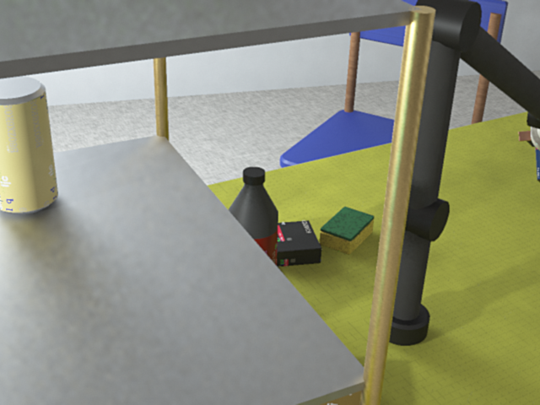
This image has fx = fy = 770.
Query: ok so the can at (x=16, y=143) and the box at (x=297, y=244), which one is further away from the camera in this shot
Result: the box
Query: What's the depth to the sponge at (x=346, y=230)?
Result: 122.6 cm
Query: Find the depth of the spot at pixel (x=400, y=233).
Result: 50.0 cm
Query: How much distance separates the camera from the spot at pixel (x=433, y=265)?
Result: 120.7 cm
